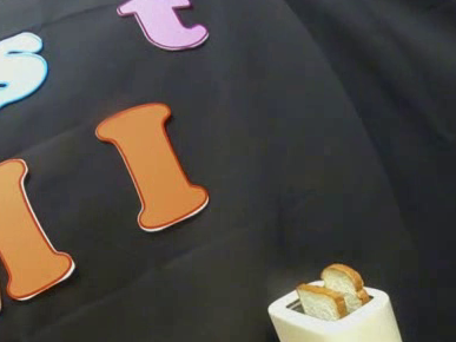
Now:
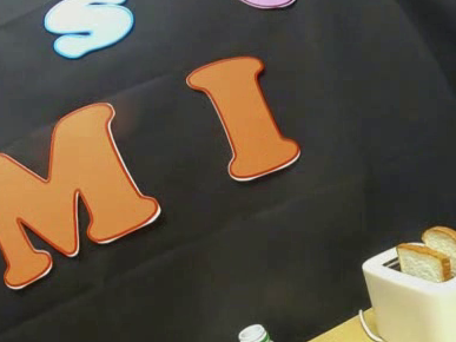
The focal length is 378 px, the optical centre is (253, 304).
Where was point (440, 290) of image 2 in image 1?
[336, 328]
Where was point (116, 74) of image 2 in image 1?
[29, 128]
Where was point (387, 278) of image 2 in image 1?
[288, 320]
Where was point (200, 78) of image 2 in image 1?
[109, 129]
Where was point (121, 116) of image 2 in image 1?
[35, 171]
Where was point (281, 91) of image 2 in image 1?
[188, 137]
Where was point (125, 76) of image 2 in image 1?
[38, 129]
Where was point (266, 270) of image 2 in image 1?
[180, 316]
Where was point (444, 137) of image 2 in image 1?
[352, 170]
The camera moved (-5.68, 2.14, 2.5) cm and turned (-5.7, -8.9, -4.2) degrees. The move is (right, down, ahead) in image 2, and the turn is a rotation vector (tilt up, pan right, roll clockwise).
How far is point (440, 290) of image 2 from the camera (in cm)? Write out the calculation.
Match in image 1: (336, 328)
Lens distortion: too large to triangulate
Depth by eye ≈ 42.8 cm
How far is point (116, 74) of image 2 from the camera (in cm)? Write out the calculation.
Match in image 1: (29, 128)
Lens distortion: too large to triangulate
Depth by eye ≈ 58.1 cm
